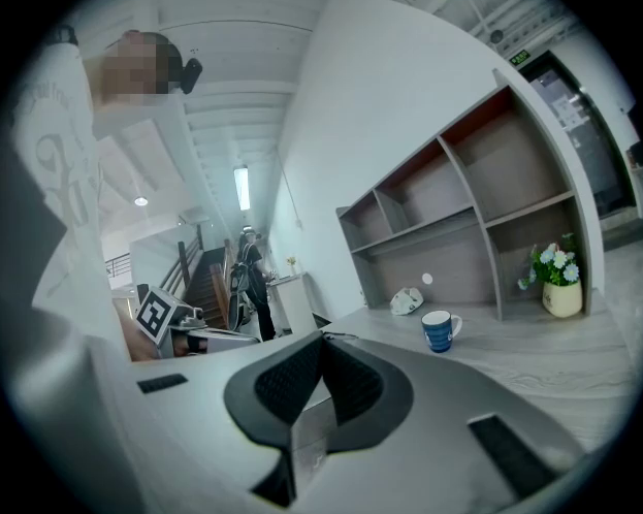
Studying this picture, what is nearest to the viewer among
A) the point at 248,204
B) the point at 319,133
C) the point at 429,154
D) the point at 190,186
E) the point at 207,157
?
the point at 429,154

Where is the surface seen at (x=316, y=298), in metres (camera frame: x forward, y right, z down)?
(2.083, -0.071, 0.573)

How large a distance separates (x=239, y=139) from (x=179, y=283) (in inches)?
154.79

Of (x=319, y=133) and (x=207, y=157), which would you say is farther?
(x=207, y=157)

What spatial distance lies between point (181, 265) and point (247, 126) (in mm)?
4178

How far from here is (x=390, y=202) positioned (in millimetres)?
605

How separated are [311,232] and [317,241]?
0.462 ft

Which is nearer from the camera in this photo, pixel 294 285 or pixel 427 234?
pixel 427 234

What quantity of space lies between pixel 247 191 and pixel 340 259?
202.6 centimetres

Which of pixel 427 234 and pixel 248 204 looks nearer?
pixel 427 234

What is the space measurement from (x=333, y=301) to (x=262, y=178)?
243.8cm

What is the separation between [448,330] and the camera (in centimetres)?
29.8

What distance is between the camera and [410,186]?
56.4 cm

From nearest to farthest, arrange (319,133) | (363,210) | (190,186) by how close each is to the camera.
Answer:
(363,210)
(319,133)
(190,186)

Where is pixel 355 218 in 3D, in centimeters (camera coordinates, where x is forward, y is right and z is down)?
(91.3, 20.7, -23.5)

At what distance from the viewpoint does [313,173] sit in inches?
50.66

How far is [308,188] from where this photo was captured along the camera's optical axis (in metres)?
1.45

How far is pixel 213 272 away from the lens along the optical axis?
7.246 feet

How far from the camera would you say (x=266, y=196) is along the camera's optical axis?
3.11 meters

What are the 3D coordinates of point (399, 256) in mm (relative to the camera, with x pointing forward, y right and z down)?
(720, 388, -1)

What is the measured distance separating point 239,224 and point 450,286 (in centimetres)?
445.9

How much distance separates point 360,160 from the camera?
30.58 inches

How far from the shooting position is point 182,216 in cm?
325.8
